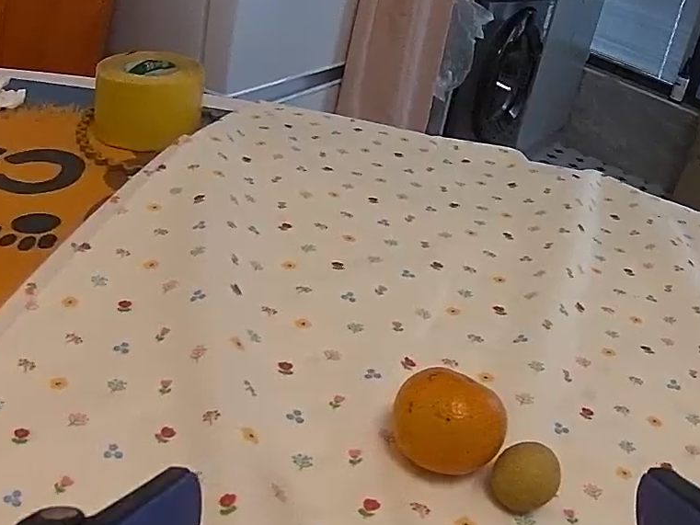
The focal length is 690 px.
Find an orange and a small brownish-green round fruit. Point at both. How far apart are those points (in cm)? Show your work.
Orange: pixel (446, 417), depth ≈ 24.4 cm
Small brownish-green round fruit: pixel (528, 471), depth ≈ 24.9 cm
Offset in the image plane ≈ 3.7 cm
Depth offset = 24.9 - 24.4 = 0.5 cm
Total distance = √(offset in the image plane² + depth offset²) = √(3.7² + 0.5²) = 3.7 cm
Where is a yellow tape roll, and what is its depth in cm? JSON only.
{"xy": [150, 94], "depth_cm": 41.7}
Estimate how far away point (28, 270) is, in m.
0.31
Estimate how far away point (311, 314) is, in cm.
32.5
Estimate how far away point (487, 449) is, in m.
0.25
